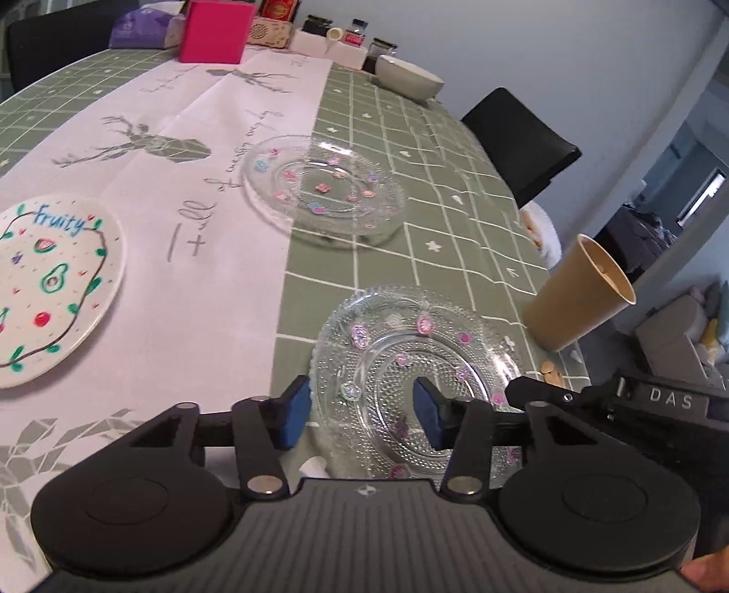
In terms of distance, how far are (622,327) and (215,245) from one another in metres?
2.507

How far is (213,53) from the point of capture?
415 millimetres

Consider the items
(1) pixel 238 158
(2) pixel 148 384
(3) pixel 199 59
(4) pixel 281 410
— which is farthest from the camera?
(3) pixel 199 59

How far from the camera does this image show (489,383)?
0.678 feet

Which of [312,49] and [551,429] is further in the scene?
[312,49]

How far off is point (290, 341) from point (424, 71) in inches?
28.32

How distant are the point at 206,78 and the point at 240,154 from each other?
9.97 inches

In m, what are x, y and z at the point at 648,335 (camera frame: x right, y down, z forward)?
(1.902, 0.207, 1.696)

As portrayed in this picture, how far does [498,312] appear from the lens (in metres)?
0.267

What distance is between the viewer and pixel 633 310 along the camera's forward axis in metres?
1.749

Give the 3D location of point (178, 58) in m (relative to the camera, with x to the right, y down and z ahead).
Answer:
(-0.324, -0.429, 0.407)

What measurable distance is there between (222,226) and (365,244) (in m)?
0.106

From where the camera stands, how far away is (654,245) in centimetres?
231.8

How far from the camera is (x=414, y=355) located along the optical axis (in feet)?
0.679

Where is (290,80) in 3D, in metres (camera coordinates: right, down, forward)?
(-0.122, -0.367, 0.459)

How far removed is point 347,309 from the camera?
0.208 m

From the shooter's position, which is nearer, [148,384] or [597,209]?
[148,384]

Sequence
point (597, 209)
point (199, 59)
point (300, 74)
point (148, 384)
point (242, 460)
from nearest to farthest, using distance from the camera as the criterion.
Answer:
point (242, 460) → point (148, 384) → point (199, 59) → point (300, 74) → point (597, 209)

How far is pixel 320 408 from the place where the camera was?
0.164m

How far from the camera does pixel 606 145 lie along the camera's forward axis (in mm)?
877

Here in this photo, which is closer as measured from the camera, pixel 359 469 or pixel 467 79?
pixel 359 469

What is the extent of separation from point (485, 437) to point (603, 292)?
0.198m

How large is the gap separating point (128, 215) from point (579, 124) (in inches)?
47.49
